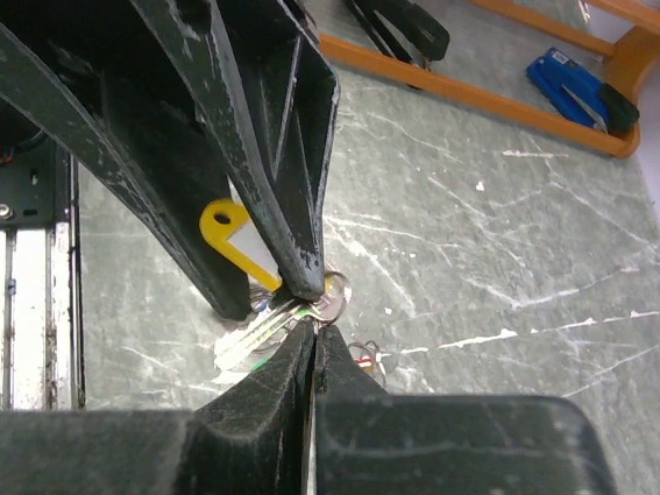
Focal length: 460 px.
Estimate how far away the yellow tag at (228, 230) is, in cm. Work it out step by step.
Physical size: about 2.9 cm
Edges: (213, 203), (257, 281)
Apparent size = sqrt((257 - 213)^2 + (281 - 203)^2) = 90 px
Distance from the camera = focal length * physical size / apparent size = 460 * 2.9 / 90 = 14.8 cm
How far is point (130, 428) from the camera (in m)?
0.033
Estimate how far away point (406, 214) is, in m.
0.511
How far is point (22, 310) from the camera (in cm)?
37.8
